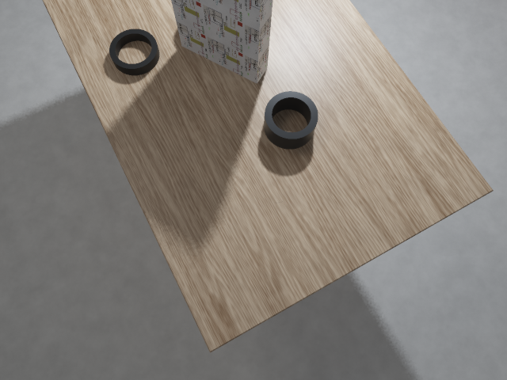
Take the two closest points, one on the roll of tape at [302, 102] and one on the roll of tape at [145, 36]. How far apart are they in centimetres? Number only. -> 26.3
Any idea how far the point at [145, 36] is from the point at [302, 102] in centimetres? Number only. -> 36.6
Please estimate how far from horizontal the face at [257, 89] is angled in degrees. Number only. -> 0
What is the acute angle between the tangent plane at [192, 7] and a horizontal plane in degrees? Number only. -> 90
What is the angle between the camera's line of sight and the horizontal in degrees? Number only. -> 72
